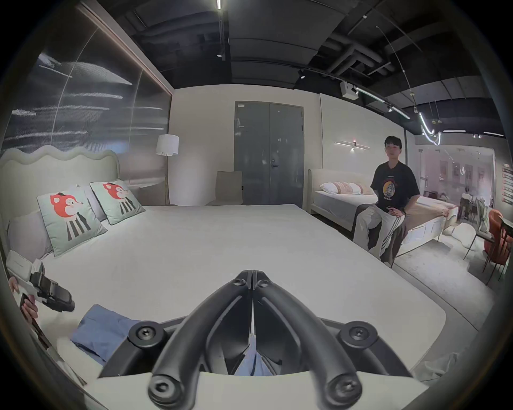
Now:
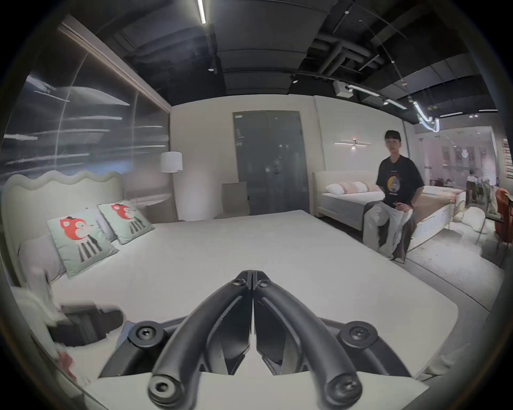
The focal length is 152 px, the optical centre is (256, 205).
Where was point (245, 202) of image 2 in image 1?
[239, 192]
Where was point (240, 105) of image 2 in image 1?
[244, 94]
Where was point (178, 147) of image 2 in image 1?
[176, 131]
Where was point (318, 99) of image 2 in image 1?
[323, 97]
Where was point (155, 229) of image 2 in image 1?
[145, 211]
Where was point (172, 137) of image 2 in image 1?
[171, 120]
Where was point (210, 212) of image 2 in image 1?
[203, 198]
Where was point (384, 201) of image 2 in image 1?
[377, 204]
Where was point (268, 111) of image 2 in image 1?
[271, 103]
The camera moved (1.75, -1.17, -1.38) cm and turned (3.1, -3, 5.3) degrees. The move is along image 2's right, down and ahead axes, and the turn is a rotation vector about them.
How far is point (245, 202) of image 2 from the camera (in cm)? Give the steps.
In image 1: (239, 192)
Lens distortion: small
With the camera's turn undone = (239, 192) rotated by (-3.1, 3, -5.3) degrees = (246, 202)
Disparity in x = 246 - 245 = 1 px, too small to triangulate
Depth ~ 209.1 cm
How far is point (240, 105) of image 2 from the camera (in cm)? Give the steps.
In image 1: (244, 94)
Lens distortion: too large to triangulate
Depth ~ 271.1 cm
